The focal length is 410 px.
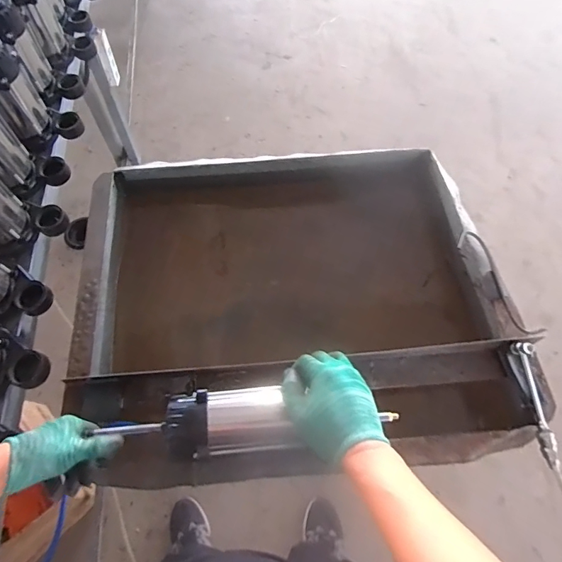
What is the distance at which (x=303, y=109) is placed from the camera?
6.442ft

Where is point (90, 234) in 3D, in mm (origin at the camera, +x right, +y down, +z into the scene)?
(-380, -95, 777)

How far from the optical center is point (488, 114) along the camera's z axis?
6.922ft

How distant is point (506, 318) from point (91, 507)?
1235 mm

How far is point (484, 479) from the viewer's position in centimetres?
145.5

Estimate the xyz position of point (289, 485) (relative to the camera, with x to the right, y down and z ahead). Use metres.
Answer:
(0.013, 0.589, 1.344)

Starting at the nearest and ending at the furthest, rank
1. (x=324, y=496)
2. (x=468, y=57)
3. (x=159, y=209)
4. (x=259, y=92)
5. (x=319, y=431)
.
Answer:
(x=319, y=431) < (x=159, y=209) < (x=324, y=496) < (x=259, y=92) < (x=468, y=57)

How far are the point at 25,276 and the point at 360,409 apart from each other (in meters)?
0.598

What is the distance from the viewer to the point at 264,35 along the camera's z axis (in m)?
2.158

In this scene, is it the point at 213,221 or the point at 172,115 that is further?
the point at 172,115

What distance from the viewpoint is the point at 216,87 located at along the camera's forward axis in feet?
6.645

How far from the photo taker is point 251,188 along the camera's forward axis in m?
0.980

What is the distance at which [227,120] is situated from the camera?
6.345 ft

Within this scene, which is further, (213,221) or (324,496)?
(324,496)

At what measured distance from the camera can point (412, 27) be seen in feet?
7.913

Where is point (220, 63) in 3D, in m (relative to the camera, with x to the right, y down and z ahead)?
(-0.336, -1.185, 2.057)

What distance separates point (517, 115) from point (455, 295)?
1.678 meters

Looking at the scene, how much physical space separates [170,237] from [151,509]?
0.905 meters

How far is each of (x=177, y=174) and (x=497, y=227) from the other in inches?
60.40

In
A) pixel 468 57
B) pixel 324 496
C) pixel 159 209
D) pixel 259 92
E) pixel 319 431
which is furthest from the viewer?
pixel 468 57

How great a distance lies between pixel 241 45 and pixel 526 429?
2166 mm

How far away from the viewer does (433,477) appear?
4.950 ft
